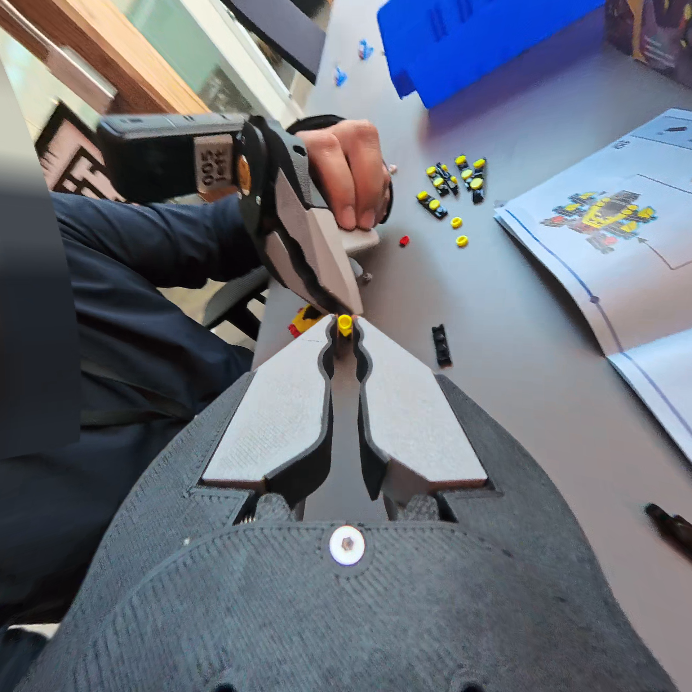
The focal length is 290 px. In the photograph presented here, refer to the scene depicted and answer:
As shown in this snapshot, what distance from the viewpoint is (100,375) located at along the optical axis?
301 mm

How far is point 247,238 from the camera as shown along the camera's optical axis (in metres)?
0.428

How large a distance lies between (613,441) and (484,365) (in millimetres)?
64

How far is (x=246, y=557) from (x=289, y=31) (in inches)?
51.14

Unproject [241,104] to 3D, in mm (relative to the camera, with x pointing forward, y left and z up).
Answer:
(3855, 1390, 3209)

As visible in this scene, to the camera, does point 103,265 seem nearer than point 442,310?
No

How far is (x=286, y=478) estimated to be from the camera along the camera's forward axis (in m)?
0.066

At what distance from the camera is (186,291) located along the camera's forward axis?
2.813 meters

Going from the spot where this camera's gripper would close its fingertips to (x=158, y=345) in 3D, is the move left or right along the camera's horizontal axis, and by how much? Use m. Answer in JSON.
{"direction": "left", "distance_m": 0.226}

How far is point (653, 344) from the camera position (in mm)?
127

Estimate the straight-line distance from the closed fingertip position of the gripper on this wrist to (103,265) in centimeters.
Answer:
34.4

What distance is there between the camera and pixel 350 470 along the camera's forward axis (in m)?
0.192

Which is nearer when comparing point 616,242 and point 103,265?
point 616,242

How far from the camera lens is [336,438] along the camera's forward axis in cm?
21.0

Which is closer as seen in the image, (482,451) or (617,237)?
(482,451)

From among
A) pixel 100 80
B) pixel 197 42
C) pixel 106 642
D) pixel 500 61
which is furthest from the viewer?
pixel 197 42

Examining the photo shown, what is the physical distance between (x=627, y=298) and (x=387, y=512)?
0.158 m

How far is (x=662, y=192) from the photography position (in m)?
0.139

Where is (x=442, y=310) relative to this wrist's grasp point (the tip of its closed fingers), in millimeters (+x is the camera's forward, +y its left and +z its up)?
(51, -68, 11)

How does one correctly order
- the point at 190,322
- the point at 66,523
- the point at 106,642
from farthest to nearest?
the point at 190,322
the point at 66,523
the point at 106,642

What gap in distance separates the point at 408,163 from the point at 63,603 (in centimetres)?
55.2

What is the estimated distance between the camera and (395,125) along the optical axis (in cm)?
37.1

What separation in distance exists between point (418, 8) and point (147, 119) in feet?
0.854

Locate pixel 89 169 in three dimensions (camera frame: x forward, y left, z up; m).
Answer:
(0.721, 0.636, 0.439)

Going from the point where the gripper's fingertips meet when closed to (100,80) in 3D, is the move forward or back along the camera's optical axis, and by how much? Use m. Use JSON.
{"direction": "forward", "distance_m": 0.585}

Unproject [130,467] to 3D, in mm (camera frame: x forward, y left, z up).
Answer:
(296, 220, -124)

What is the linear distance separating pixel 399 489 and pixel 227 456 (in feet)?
0.137
